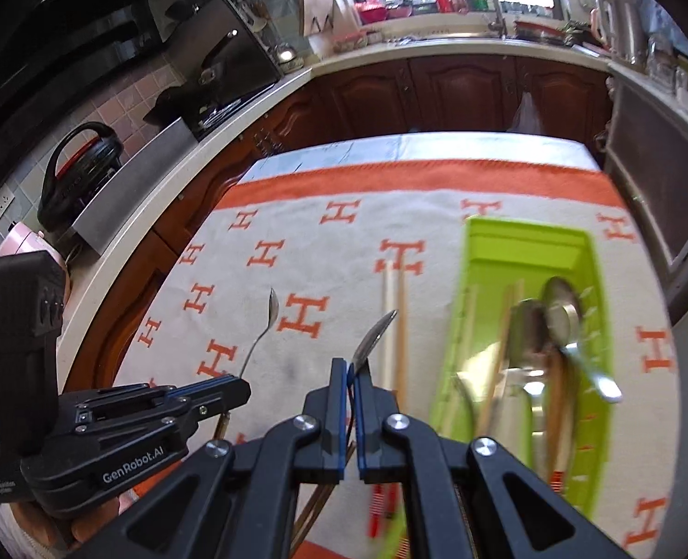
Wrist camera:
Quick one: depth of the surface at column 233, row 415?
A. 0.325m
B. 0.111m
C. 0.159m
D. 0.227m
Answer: D
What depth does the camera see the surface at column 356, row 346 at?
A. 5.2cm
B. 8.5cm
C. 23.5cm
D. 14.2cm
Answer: C
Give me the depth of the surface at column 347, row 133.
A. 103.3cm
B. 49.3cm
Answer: A
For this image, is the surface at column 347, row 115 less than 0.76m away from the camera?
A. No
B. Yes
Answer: A
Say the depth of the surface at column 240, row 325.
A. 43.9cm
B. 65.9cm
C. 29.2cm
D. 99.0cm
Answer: C
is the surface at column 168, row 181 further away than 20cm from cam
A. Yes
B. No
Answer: A
